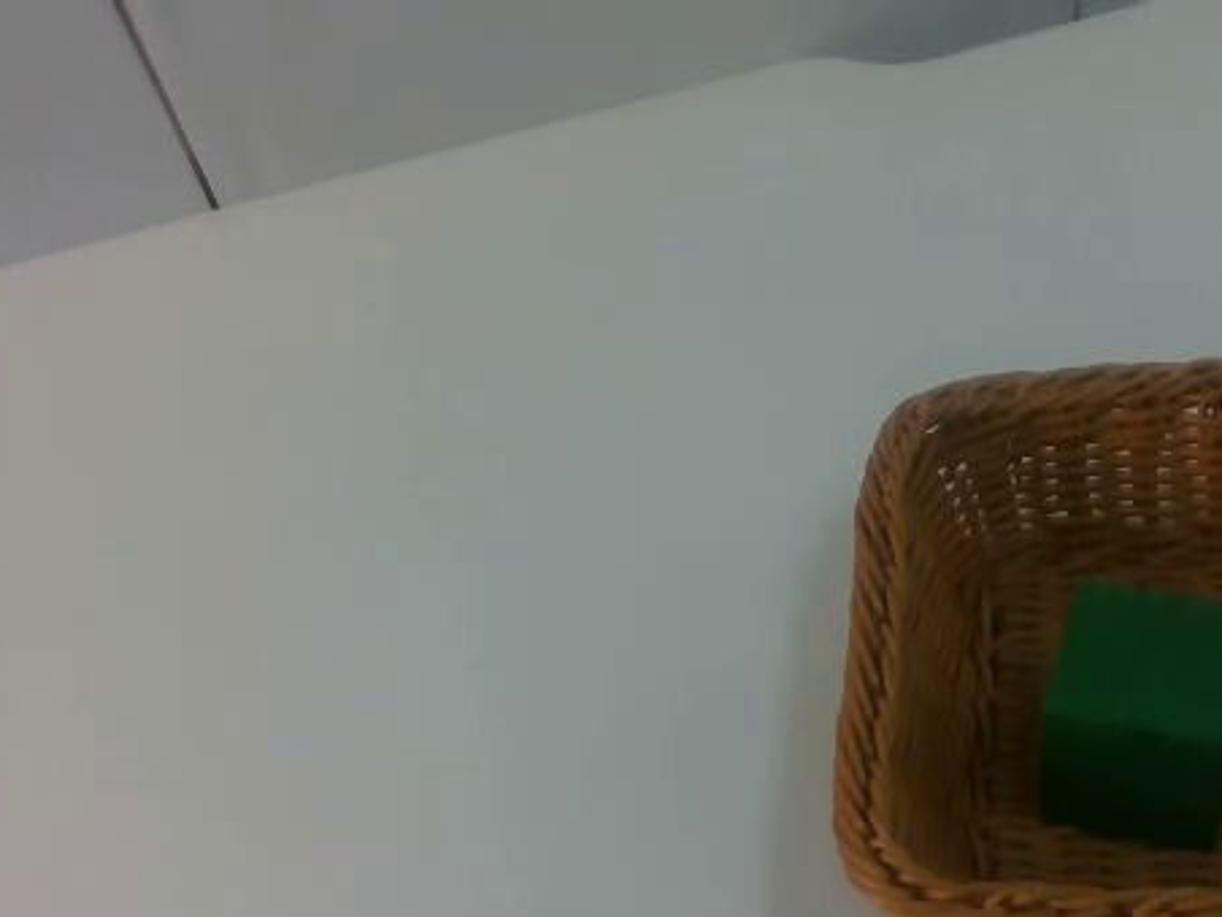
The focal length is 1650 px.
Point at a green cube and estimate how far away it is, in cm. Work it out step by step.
Location: (1147, 707)
Edges: (1122, 839), (1164, 591)
Apparent span = sqrt((1164 - 1122)^2 + (839 - 591)^2) = 252 px
Real span: about 6.8 cm
Depth = focal length * real span / apparent span = 1650 * 6.8 / 252 = 44.5 cm
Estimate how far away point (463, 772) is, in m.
0.506
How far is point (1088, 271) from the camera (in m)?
0.630
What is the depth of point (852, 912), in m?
0.460
